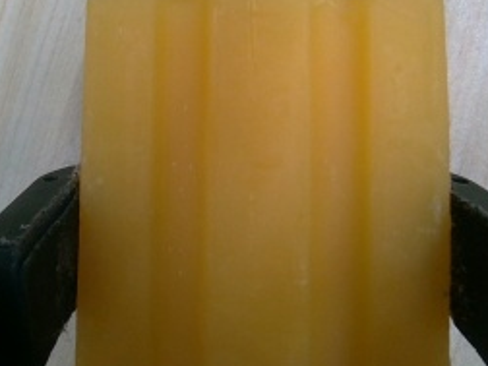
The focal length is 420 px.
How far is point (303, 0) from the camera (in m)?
0.074
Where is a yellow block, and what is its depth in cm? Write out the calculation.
Pixel: (264, 192)
Edge pixels: (80, 188), (448, 188)
Span in pixels = 448 - 80 = 368 px
Physical span ≈ 6.7 cm
Distance from the camera = focal length × physical span / span in pixels = 420 × 6.7 / 368 = 7.6 cm
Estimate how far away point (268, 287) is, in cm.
7.2
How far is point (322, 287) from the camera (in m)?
0.073
